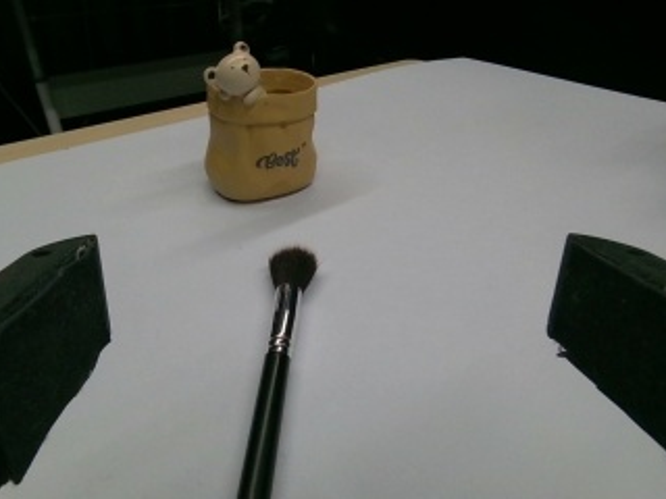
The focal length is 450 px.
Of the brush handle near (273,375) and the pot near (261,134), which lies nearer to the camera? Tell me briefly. The brush handle is closer to the camera.
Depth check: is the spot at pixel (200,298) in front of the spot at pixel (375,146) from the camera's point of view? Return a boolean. True
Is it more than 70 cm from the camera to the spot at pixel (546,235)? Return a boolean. False
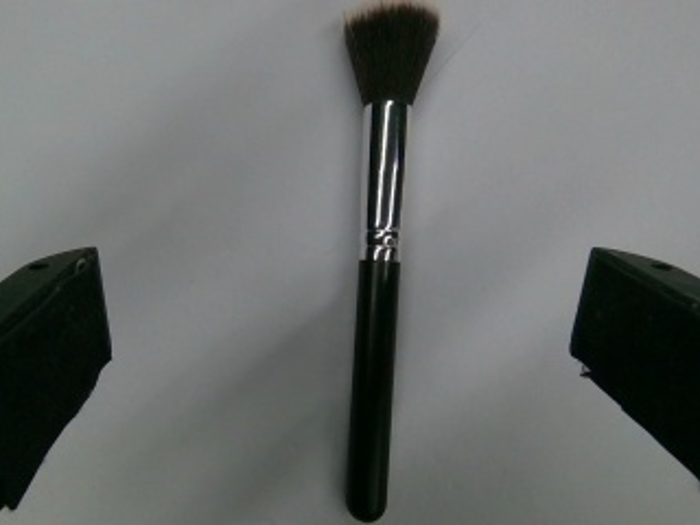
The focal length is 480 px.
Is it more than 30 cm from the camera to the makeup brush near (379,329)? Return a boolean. False
